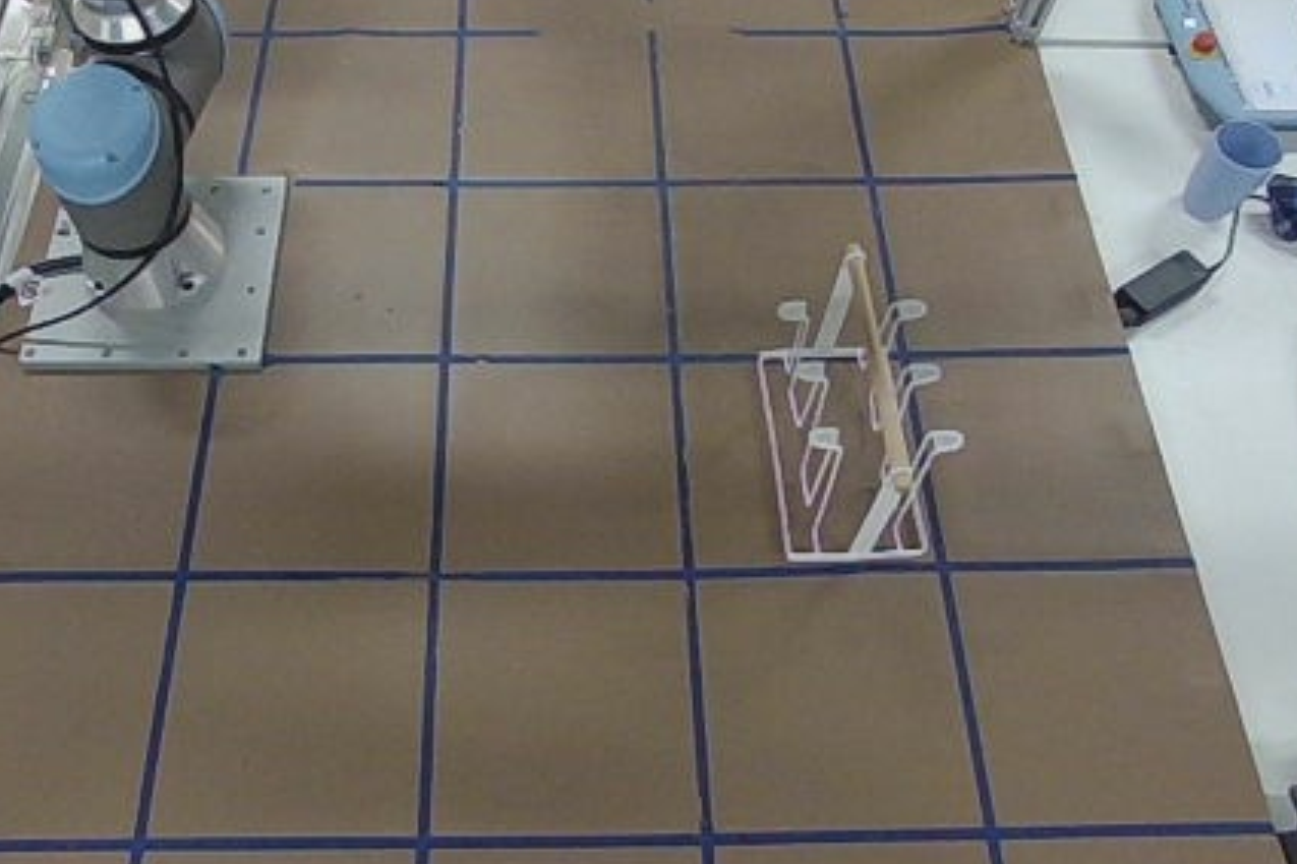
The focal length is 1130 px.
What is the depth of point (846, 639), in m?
1.026
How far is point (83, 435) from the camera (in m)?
1.138
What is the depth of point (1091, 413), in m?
1.137
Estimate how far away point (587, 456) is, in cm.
112.3
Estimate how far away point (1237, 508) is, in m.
1.177
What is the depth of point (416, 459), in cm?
111.9
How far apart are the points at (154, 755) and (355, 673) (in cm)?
18.4
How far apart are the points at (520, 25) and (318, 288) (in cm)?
46.0
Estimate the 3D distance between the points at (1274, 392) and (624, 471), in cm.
74.1
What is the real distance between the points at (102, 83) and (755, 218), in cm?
68.9
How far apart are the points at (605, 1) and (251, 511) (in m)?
0.802
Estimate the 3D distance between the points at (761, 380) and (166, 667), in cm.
64.1
